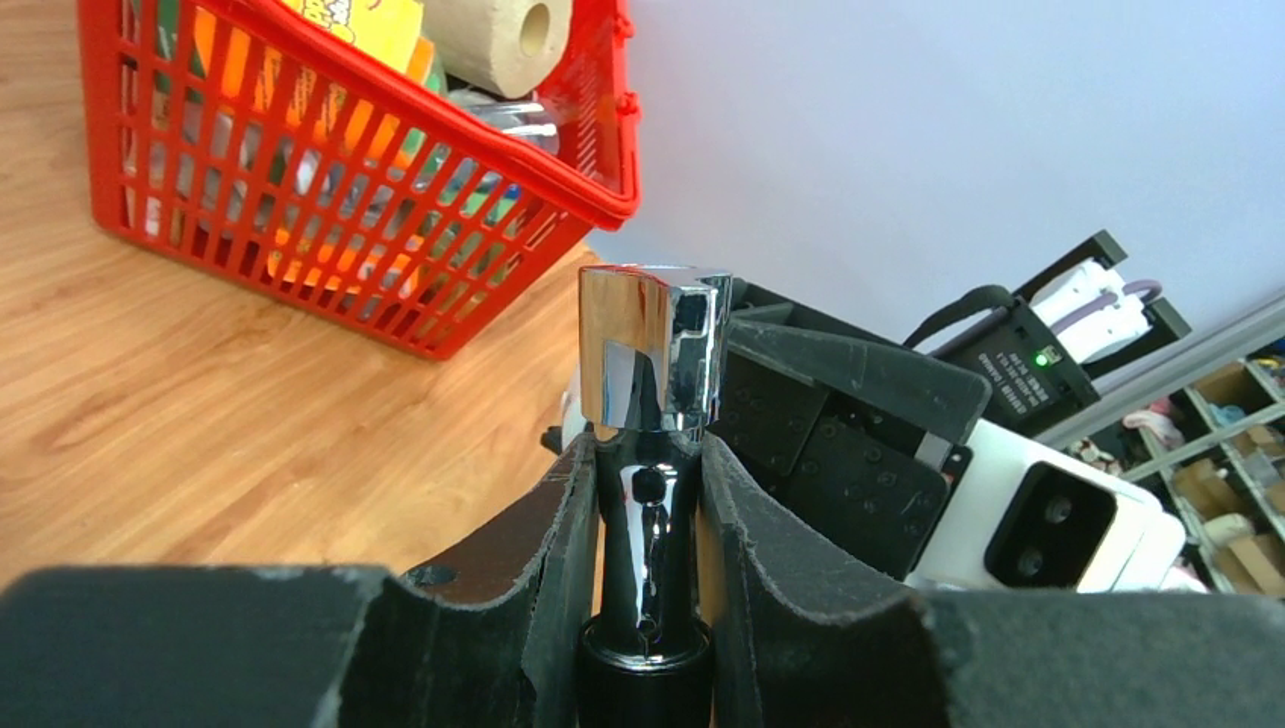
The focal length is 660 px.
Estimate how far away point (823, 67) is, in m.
0.69
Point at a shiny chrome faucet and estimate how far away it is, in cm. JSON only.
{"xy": [653, 310], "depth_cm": 11.3}
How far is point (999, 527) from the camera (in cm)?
21.4
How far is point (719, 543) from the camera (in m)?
0.10
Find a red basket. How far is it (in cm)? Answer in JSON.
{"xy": [408, 272], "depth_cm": 46.3}
